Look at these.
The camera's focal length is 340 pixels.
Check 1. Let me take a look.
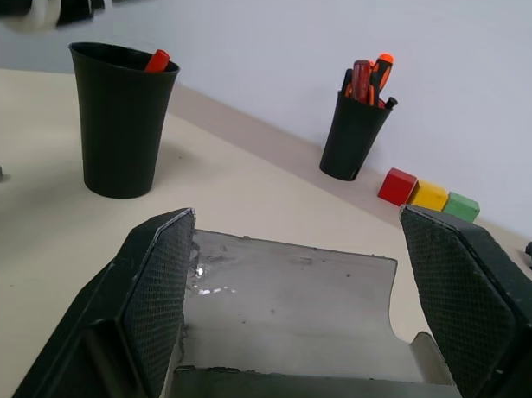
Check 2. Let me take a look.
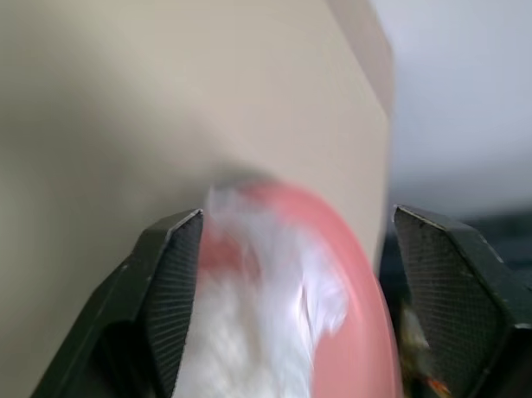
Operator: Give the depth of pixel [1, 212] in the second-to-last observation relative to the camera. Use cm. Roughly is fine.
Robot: 24 cm.
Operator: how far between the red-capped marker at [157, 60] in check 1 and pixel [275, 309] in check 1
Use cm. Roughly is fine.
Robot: 20 cm.
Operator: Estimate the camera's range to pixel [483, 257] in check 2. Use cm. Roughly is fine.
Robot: 7 cm.
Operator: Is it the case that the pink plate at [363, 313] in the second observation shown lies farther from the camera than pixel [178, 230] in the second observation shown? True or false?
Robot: True.
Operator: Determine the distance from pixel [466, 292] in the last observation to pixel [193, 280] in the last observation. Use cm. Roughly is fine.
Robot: 6 cm.
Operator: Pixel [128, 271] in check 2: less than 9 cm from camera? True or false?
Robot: True.
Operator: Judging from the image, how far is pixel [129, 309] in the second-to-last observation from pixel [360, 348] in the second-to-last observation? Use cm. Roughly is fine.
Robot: 19 cm.
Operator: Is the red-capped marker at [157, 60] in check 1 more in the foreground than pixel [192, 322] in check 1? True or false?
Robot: False.
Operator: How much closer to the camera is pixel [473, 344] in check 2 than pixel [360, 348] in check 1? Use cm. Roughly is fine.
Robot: 14 cm.
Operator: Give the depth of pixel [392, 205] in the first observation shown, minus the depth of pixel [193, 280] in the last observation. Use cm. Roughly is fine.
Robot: 39 cm.
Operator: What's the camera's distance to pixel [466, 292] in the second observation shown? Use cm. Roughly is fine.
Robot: 7 cm.
